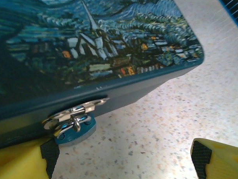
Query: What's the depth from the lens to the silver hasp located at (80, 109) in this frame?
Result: 6.5 centimetres
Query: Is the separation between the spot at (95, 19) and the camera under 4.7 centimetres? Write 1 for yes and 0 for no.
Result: 0
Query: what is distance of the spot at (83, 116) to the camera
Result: 7.7 centimetres
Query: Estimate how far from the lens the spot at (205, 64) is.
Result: 24.7 centimetres
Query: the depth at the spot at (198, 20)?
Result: 31.2 centimetres
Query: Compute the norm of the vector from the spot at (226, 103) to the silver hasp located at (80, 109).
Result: 24.1 centimetres
